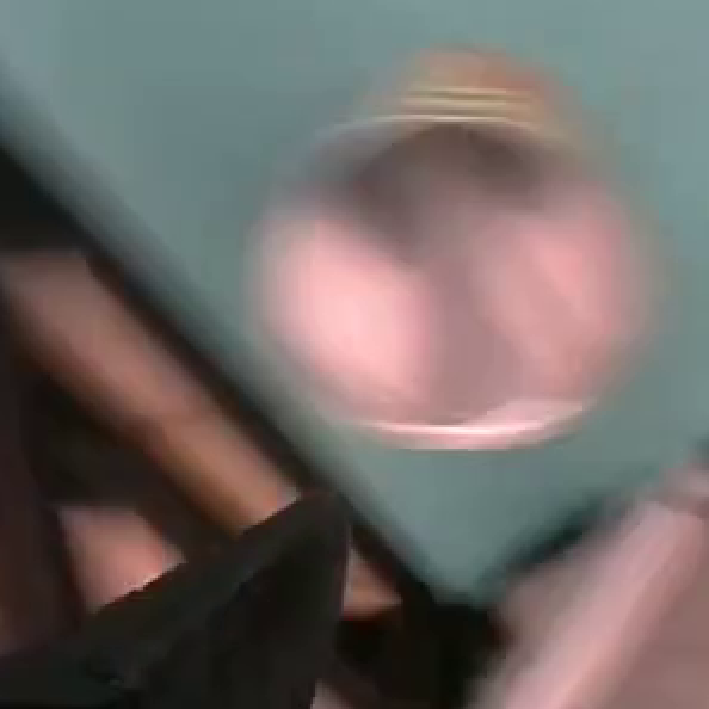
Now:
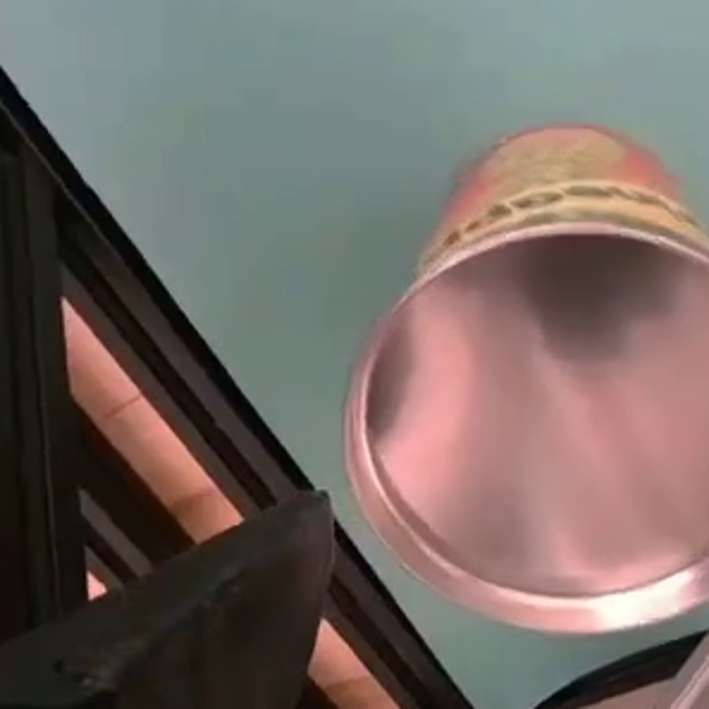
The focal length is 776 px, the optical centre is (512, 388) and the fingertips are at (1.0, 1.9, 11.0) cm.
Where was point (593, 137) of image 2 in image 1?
[463, 58]
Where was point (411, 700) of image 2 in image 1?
[391, 586]
